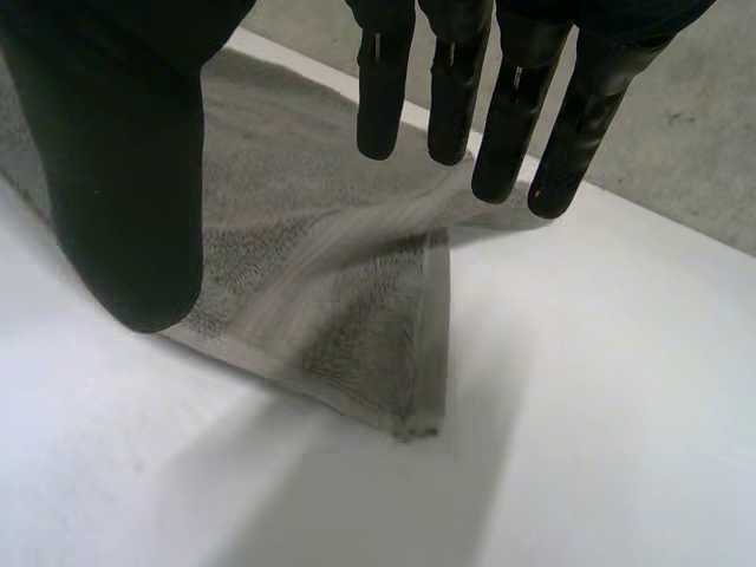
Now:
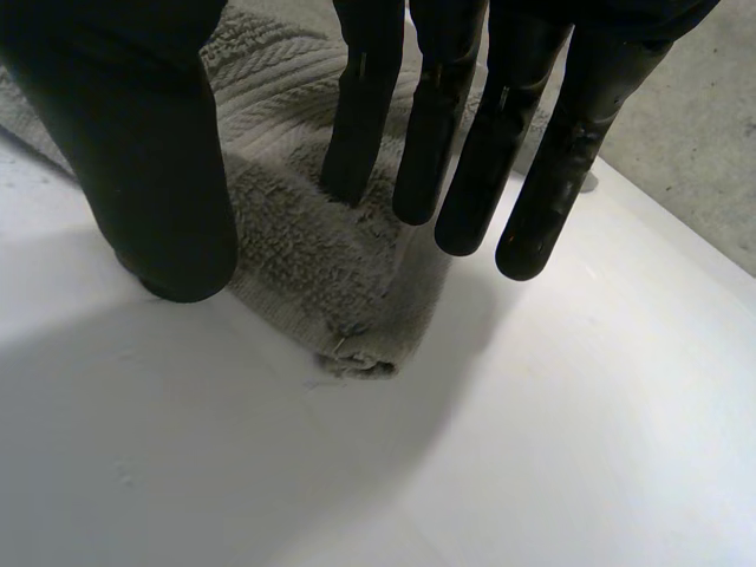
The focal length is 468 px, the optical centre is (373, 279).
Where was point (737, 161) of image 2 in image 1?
[668, 146]
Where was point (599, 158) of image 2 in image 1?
hidden
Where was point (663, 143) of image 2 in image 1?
[604, 145]
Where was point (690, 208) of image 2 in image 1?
[642, 192]
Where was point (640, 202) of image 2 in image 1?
[599, 199]
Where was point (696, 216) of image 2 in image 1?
[649, 198]
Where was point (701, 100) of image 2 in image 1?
[624, 105]
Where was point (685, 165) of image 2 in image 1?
[628, 159]
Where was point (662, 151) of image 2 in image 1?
[605, 152]
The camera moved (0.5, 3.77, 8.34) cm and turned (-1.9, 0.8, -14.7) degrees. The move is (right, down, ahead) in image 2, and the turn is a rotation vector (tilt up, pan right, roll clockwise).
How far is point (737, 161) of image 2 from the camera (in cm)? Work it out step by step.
Match in image 1: (668, 146)
Lens distortion: small
Corrected for the turn = (668, 146) rotated by (1.9, -0.8, 14.7) degrees = (687, 209)
Shift in x = 687 − 737 = -50 px
Pixels from centre = 687 − 373 = 314 px
Depth = (focal length × move right − pixels from centre × move ahead) ÷ shift = (468 × 0.5 − 314 × 8.34) ÷ (-50) = (234 − 2618.76) ÷ (-50) = -2384.76 ÷ (-50) = 47.7 cm
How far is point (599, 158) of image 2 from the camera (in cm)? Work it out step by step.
Match in image 1: hidden, so can't triangulate
Estimated depth ≈ 53.3 cm
